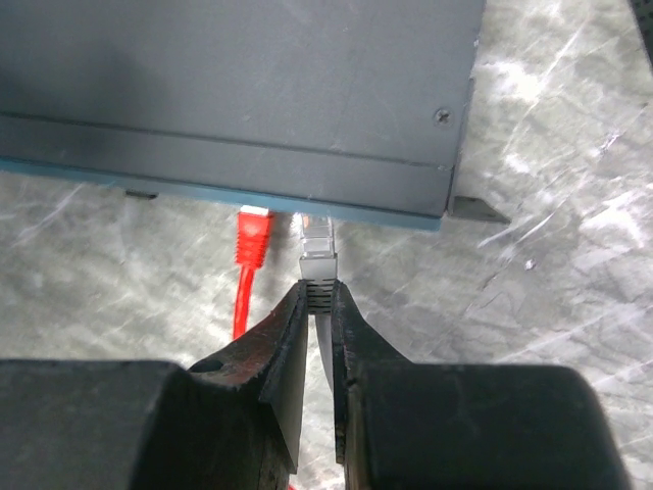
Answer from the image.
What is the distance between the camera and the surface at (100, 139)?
Around 13.7 cm
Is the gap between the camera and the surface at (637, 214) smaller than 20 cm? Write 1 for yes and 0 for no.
1
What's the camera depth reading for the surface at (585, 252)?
Around 16.4 cm
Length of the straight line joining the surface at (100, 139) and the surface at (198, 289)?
Around 8.4 cm
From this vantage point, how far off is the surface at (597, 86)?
Around 14.8 cm
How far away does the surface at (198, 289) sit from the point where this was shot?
Around 19.6 cm
